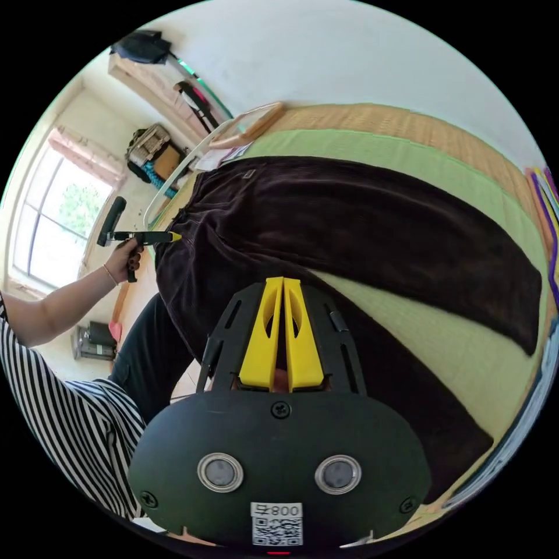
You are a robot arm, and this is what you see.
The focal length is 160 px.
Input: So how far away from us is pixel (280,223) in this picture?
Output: 13.2 in.
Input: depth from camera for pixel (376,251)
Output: 9.1 in.
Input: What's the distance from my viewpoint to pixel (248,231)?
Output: 14.4 in.
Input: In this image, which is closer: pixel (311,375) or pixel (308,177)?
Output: Pixel (311,375).
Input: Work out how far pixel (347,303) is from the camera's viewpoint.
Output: 8.9 in.
